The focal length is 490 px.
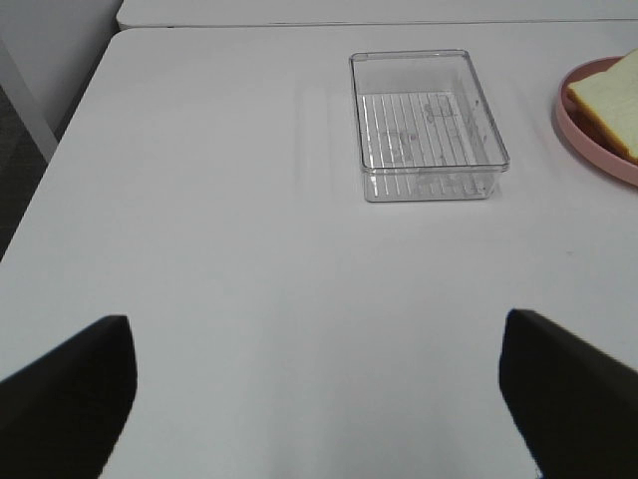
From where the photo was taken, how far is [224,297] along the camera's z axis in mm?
408

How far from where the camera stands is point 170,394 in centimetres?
35.6

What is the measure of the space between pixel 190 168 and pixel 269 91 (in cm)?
15.1

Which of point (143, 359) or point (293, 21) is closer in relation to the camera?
point (143, 359)

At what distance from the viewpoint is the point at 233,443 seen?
0.33 metres

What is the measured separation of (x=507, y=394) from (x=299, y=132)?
452mm

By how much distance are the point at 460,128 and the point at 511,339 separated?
0.46 meters

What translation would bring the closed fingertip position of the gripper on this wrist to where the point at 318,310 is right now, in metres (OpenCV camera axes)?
(0.001, 0.044, 0.278)

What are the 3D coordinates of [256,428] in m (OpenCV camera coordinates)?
(-0.042, 0.145, 0.340)

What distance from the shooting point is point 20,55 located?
0.54 m

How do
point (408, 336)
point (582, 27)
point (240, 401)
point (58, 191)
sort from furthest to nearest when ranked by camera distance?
point (582, 27), point (58, 191), point (408, 336), point (240, 401)

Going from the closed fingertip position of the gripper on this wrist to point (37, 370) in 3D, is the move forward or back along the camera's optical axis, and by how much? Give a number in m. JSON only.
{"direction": "back", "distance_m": 0.031}

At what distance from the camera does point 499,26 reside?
684mm

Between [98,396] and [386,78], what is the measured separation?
0.53 meters

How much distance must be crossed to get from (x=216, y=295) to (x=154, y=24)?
0.46 meters

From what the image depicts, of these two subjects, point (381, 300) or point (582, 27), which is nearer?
point (381, 300)

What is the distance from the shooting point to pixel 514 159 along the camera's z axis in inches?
20.27

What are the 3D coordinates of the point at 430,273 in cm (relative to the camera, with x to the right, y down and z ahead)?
(9.7, 4.8, 42.2)

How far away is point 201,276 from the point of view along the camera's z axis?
1.383 feet

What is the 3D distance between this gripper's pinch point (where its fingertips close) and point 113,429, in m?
0.05

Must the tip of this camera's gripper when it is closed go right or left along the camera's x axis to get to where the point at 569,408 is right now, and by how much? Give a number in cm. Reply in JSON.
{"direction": "right", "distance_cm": 4.8}

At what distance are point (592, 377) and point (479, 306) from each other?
0.33m

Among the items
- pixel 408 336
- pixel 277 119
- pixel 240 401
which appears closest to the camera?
pixel 240 401

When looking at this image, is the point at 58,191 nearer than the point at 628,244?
No

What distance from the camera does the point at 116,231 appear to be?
1.495ft

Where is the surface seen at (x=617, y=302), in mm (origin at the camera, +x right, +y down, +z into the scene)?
(244, 69, 403)

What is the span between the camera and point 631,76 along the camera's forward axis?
532 millimetres
